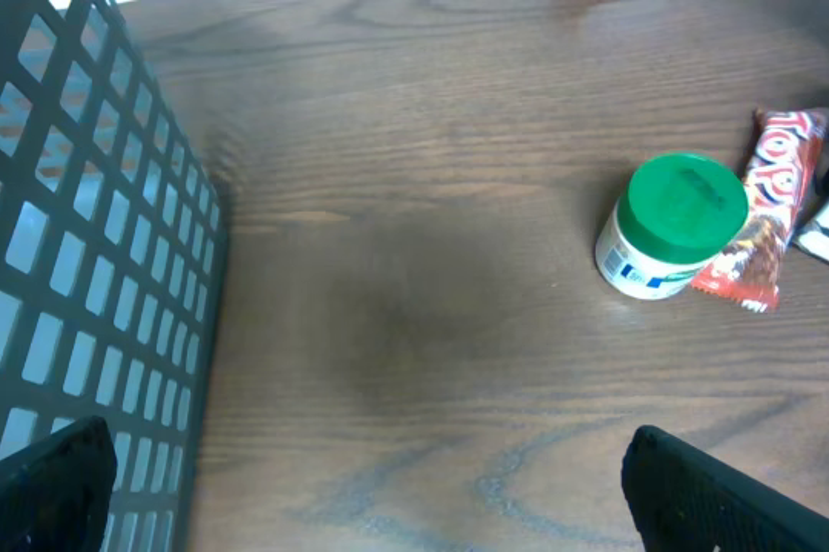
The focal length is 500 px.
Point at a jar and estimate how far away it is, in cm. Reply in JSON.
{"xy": [676, 221], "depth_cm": 28.6}
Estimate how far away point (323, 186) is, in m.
0.432
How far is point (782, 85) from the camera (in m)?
0.411
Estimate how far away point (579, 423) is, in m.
0.327
